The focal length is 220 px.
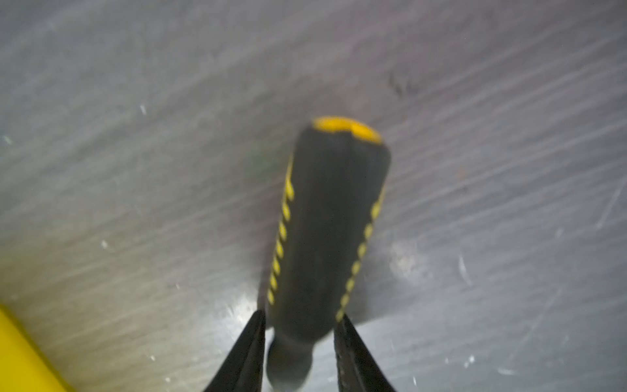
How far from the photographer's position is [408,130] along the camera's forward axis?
0.073 metres

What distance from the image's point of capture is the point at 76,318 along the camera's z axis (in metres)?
0.104

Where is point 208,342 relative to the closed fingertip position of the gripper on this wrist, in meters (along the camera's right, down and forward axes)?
(-0.044, 0.014, 0.009)

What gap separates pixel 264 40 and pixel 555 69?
3.49 inches

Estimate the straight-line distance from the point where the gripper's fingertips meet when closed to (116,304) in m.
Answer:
0.085

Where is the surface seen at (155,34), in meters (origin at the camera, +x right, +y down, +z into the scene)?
(-0.047, -0.048, 0.069)

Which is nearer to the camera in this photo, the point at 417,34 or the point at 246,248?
the point at 417,34

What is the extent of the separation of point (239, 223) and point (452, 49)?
89 millimetres

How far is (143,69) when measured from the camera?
0.238ft

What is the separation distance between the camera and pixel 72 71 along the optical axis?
7.4 cm

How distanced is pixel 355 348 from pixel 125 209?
0.097 m

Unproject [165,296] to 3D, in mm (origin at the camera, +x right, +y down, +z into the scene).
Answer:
(-61, 42, 97)

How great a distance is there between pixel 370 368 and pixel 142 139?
4.03 inches

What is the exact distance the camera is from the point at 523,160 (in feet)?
0.242

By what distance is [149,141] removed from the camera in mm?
79

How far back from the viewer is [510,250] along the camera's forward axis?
0.271 feet

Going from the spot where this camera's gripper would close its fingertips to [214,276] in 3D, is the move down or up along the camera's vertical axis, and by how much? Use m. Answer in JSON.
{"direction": "up", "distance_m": 0.018}

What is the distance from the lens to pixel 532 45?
6.5 centimetres

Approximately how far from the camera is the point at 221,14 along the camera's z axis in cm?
6.7

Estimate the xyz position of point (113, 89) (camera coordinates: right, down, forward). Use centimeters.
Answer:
(-6.5, -3.4, 7.5)

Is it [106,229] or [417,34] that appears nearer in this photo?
[417,34]

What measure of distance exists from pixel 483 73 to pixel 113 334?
0.181 metres

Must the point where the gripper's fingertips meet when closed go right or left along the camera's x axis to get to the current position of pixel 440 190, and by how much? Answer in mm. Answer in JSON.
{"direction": "right", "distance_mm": 50}

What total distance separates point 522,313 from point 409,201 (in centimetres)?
6.8
